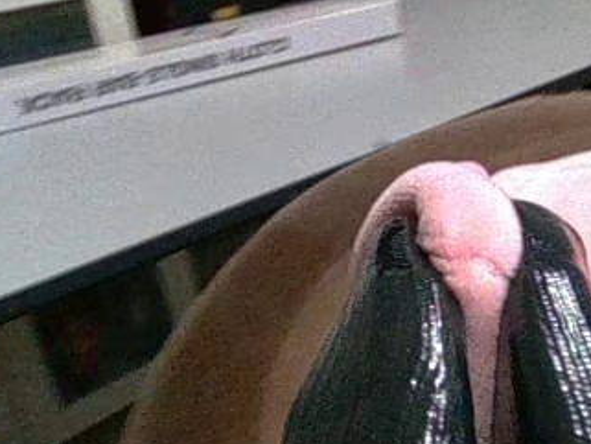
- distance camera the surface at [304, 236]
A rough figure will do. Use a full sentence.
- As far as I can tell, the surface at [304, 236] is 54cm from the camera.
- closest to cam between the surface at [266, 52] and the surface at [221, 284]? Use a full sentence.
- Between the surface at [266, 52] and the surface at [221, 284], the lens is nearest to the surface at [221, 284].
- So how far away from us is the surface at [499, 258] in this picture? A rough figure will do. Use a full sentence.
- The surface at [499, 258] sits 7cm from the camera.
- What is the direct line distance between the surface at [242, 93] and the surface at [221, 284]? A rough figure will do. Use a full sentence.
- The distance of the surface at [242, 93] from the surface at [221, 284] is about 41cm.
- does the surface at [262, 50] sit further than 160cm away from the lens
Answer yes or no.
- No.
